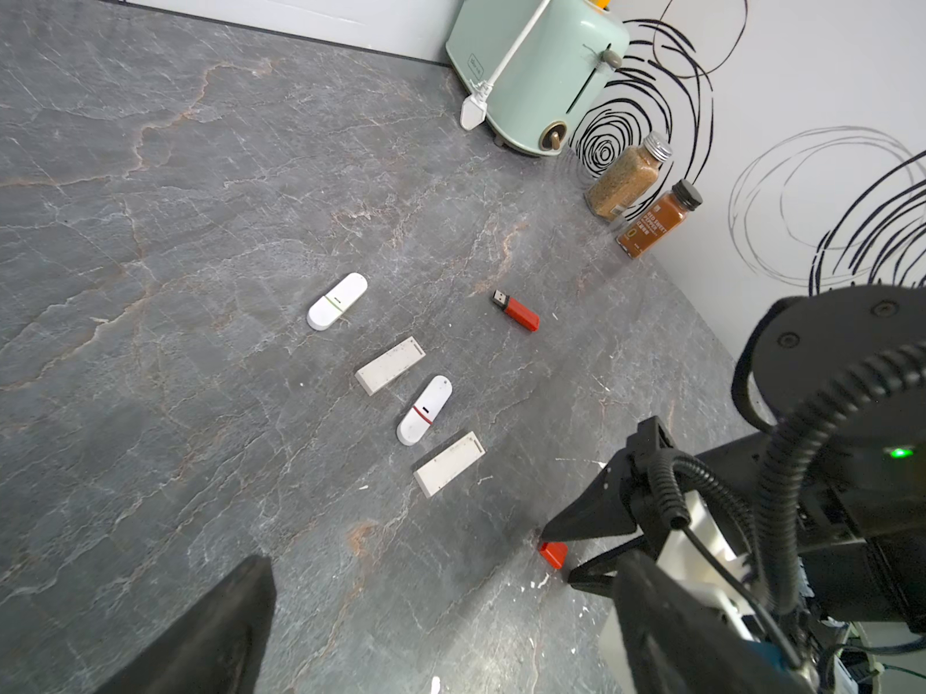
Do you need to move left to be aligned with the small red plastic cap seen at (552, 550)?
No.
How far forward, along the gripper's axis, is the small red plastic cap seen at (552, 550) from the tips of the jaws?
About 12 cm.
How far is it from the fingertips to the red usb drive?
About 31 cm.
